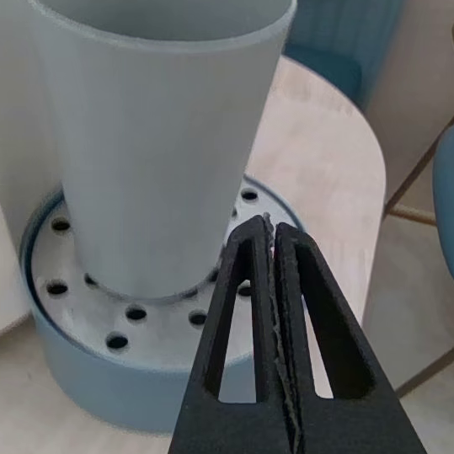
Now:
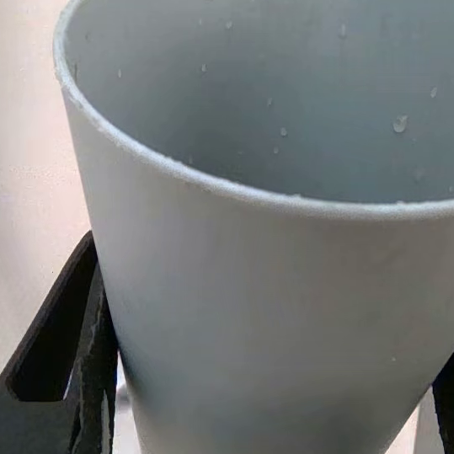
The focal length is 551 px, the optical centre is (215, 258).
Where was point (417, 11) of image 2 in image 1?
out of view
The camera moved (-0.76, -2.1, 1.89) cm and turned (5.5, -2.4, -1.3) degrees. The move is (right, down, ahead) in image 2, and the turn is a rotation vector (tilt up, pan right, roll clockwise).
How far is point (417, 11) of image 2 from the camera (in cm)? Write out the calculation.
Match in image 1: out of view, so can't triangulate
Estimated depth ≈ 9.5 cm
